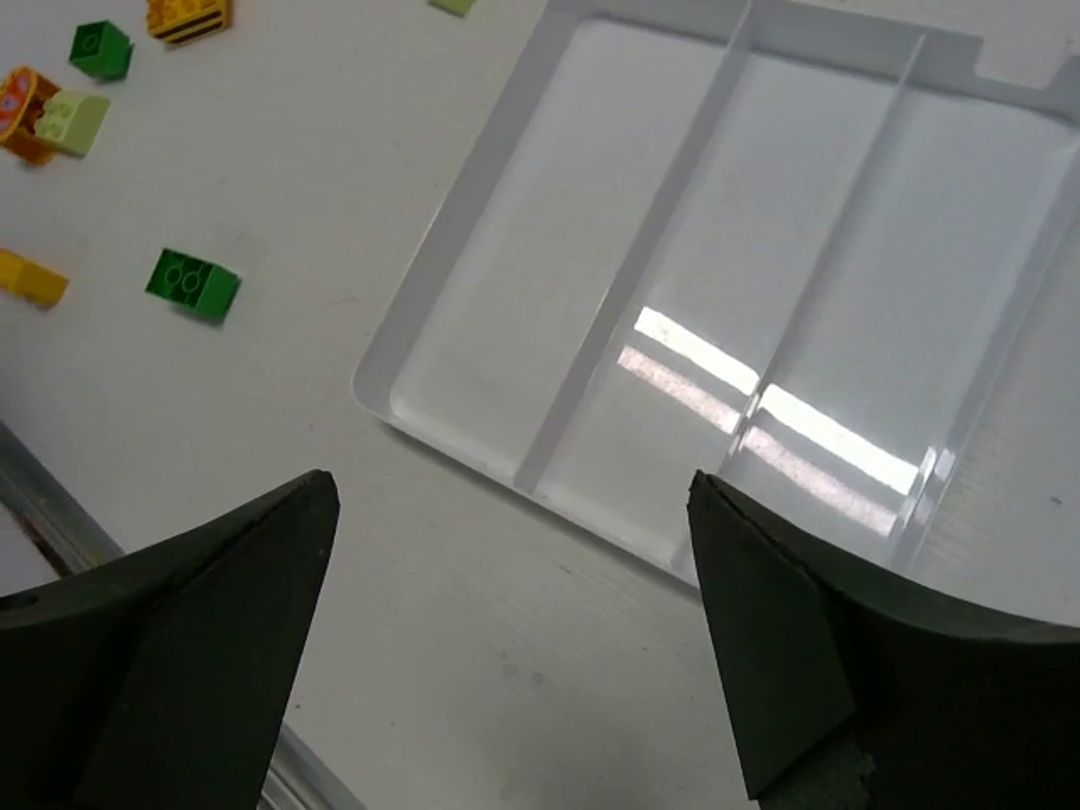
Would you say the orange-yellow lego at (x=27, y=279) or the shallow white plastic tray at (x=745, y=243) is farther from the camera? the orange-yellow lego
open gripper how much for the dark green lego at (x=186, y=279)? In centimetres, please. roughly 3 centimetres
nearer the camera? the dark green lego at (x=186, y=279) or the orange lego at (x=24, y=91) the dark green lego
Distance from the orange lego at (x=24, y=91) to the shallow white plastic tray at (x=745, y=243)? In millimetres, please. roughly 527 millimetres
